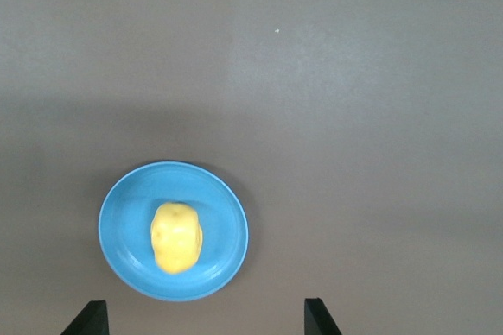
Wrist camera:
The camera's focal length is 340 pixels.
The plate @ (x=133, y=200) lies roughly 30.5 cm from the fingertips.
